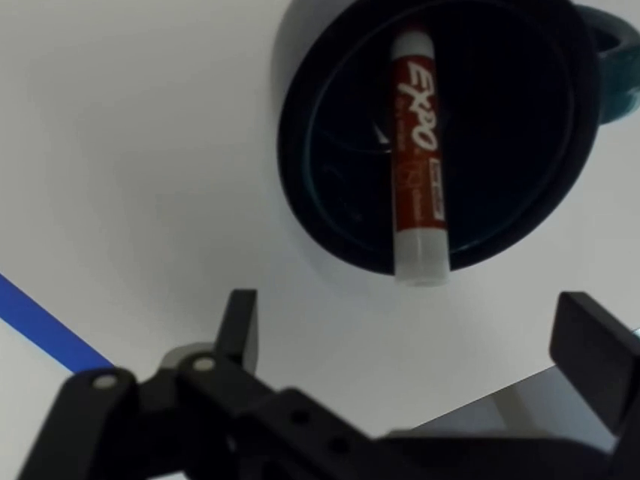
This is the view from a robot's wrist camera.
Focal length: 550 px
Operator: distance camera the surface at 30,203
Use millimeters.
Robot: 260 mm
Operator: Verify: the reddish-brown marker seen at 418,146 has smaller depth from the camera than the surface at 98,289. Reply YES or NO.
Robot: YES
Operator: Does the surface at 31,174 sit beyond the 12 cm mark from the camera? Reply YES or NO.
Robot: YES
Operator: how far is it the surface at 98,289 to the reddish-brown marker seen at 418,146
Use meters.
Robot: 0.196 m
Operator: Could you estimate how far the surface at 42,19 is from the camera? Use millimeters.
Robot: 216 mm
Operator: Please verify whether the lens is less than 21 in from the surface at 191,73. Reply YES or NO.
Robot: YES
